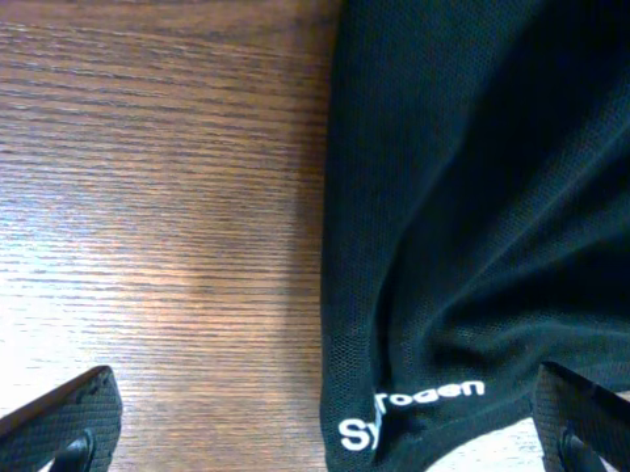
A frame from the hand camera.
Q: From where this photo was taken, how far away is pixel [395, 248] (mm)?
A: 108
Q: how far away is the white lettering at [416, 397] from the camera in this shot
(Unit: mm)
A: 120
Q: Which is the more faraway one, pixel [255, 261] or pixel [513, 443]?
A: pixel [513, 443]
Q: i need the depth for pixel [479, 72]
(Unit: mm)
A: 98
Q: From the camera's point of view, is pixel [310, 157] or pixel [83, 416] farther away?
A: pixel [310, 157]
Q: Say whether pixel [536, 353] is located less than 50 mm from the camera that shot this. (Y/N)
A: N
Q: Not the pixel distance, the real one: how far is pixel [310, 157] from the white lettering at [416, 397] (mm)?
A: 73
